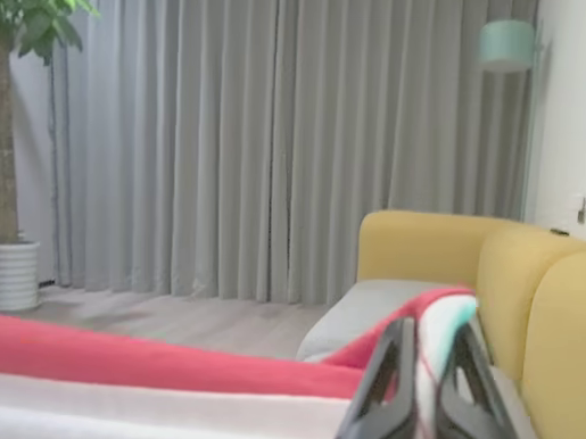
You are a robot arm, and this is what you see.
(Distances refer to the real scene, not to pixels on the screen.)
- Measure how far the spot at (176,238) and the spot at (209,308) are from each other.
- Close to 0.60 m.
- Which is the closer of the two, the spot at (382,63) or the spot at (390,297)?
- The spot at (390,297) is closest.
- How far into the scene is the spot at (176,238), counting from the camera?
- 3.88 m.
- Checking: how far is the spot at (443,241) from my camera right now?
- It's roughly 2.69 m from the lens.
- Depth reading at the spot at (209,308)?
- About 3.51 m.
